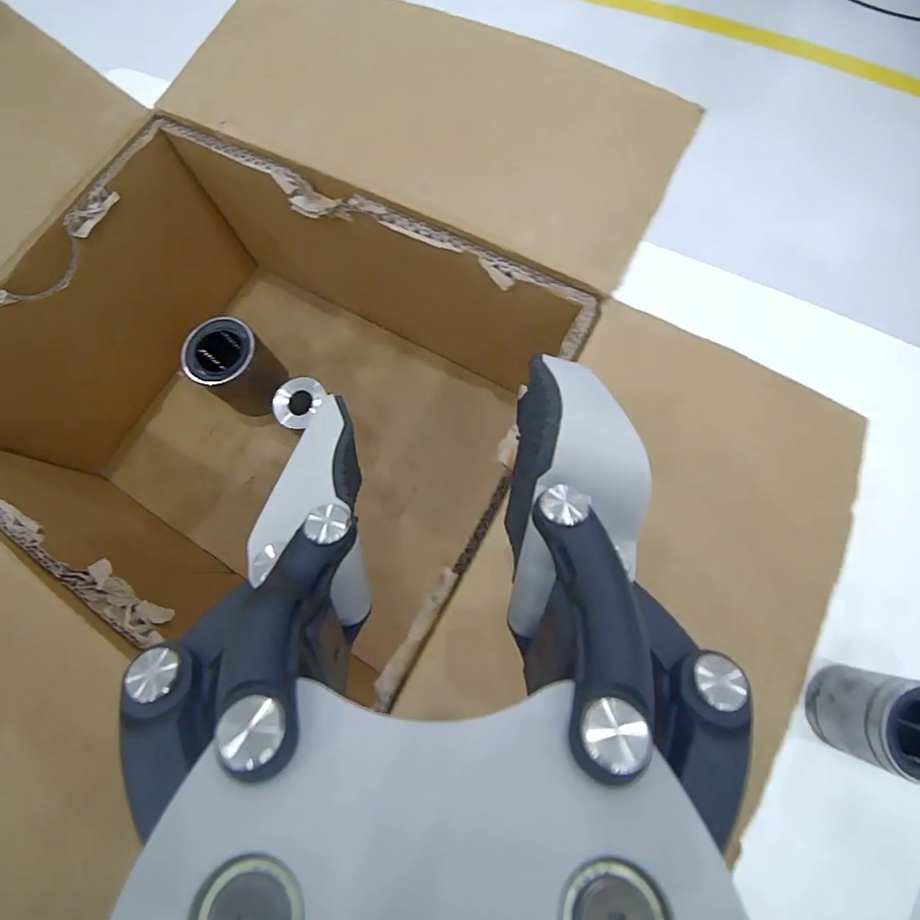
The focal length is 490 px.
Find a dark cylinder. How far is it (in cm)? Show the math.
Location: (216, 358)
Edge pixels: (215, 395), (254, 335)
Apparent size = √((254 − 215)² + (395 − 335)²) = 72 px
Physical size ≈ 4.7 cm
Distance from the camera = focal length × physical size / apparent size = 490 × 4.7 / 72 = 32.0 cm
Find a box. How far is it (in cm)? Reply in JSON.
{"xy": [452, 95], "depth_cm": 25.7}
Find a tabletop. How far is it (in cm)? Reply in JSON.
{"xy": [919, 492], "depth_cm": 33.2}
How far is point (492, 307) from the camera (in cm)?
27.5
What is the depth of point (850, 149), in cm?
118.9
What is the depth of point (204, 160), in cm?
30.2
